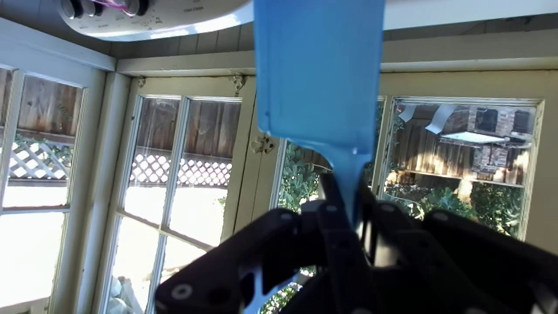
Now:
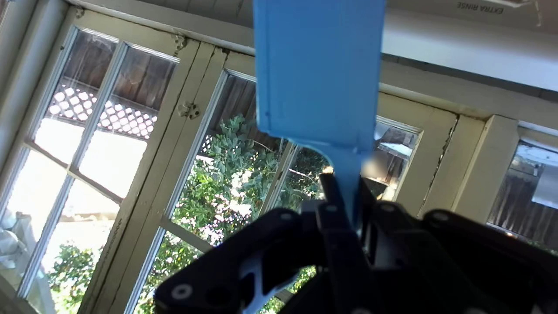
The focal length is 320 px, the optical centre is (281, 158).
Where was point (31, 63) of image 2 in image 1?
[110, 138]
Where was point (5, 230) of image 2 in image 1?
[114, 297]
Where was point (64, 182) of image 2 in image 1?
[159, 242]
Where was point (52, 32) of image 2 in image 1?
[122, 106]
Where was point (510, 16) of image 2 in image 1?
out of view
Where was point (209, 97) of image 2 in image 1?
hidden
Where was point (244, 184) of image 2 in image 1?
hidden
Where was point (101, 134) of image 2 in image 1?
[182, 190]
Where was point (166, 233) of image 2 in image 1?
hidden
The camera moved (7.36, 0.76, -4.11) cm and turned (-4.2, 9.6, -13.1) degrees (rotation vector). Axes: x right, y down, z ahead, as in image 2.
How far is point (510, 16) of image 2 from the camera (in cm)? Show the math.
Same point in image 1: out of view, so can't triangulate
Depth ≈ 34.1 cm
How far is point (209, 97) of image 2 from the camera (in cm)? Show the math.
Same point in image 1: hidden, so can't triangulate
Depth ≈ 81.2 cm
